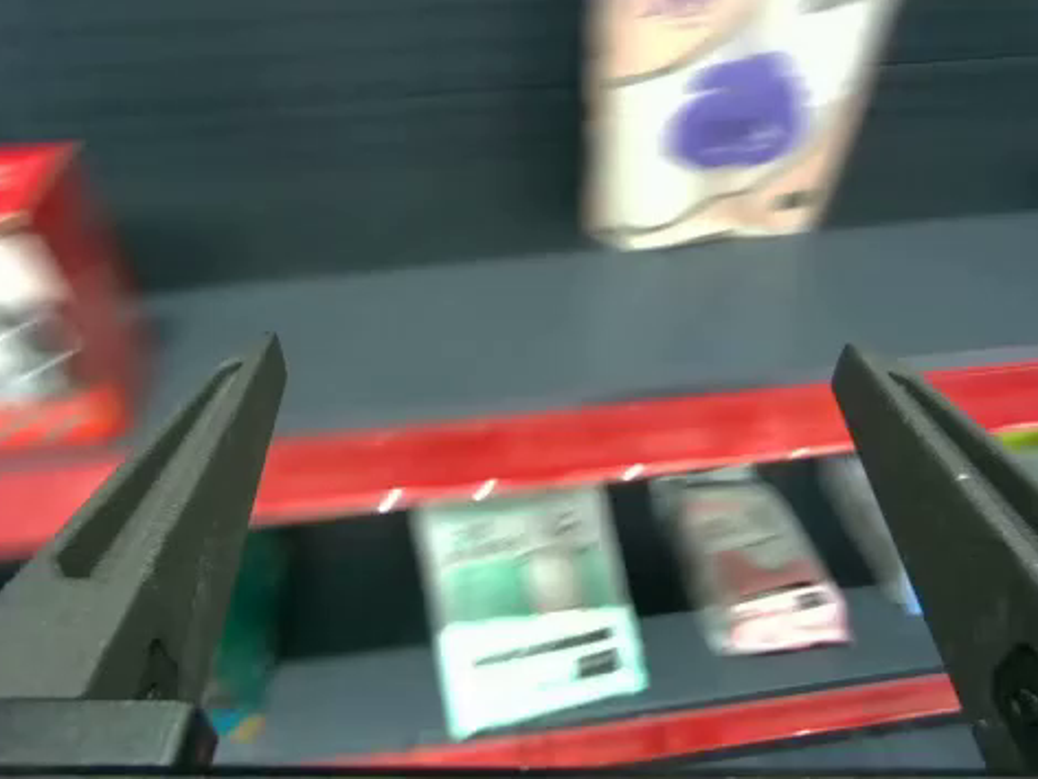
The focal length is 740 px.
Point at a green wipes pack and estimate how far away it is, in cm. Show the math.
Pixel: (519, 551)
Edges: (434, 624), (624, 588)
Apparent size = √((624 − 434)² + (624 − 588)²) = 193 px
Physical size ≈ 17.4 cm
Depth = focal length × physical size ÷ apparent size = 740 × 17.4 ÷ 193 = 66.7 cm
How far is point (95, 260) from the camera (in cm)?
34.6
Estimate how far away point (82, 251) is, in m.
0.334
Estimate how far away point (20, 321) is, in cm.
31.0
